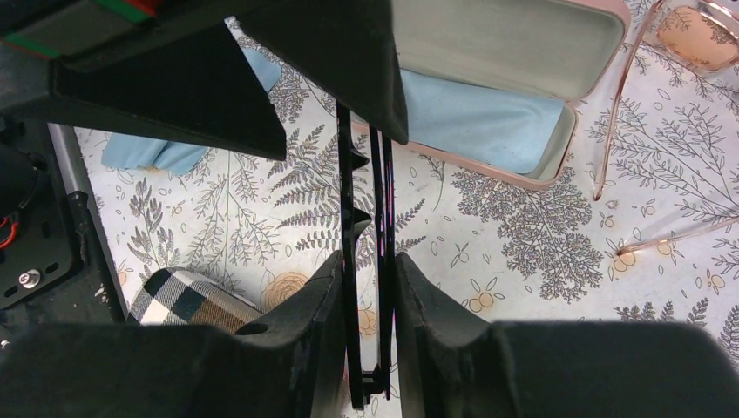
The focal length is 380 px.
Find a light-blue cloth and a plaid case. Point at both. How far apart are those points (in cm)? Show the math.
Light-blue cloth: at (491, 125), depth ≈ 26.8 cm
Plaid case: at (180, 298), depth ≈ 23.8 cm
Difference across the image ≈ 23.7 cm
Depth difference = 26.8 − 23.8 = 3.0 cm
Total distance = √(difference across the image² + depth difference²) = √(23.7² + 3.0²) = 23.9 cm
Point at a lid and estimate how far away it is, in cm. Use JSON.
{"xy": [534, 47], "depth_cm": 24.7}
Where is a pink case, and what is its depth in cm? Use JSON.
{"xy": [450, 70], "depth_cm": 28.6}
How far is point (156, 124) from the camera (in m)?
0.098
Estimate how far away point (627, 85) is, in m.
0.282
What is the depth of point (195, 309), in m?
0.234
